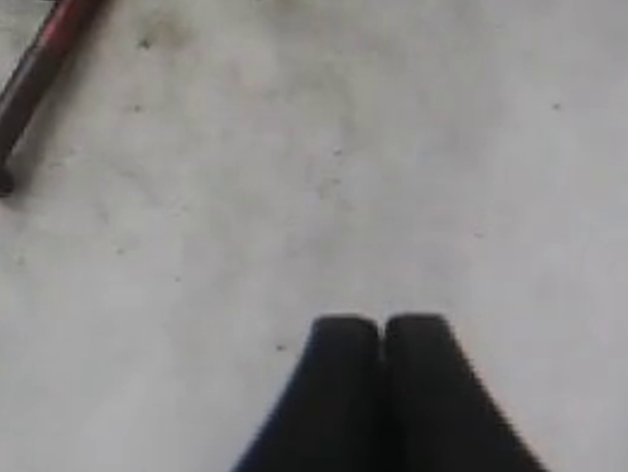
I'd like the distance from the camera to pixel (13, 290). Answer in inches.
12.7 inches.

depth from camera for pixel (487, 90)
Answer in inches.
Depth: 9.4 inches.

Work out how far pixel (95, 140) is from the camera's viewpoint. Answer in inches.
Approximately 12.0 inches.

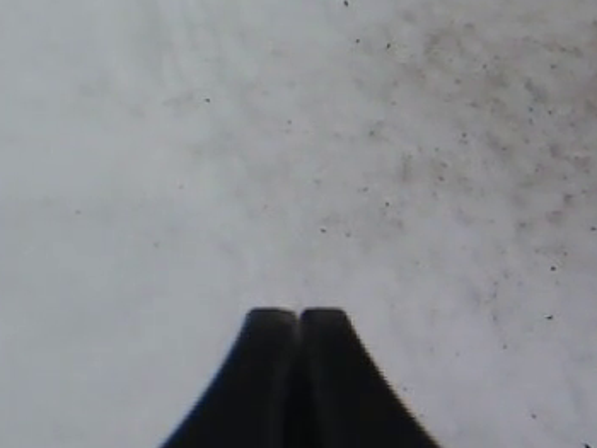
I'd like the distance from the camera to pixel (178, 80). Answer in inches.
11.6 inches.

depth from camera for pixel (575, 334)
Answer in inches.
Depth: 10.1 inches.

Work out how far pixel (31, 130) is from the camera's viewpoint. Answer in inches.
Approximately 10.6 inches.

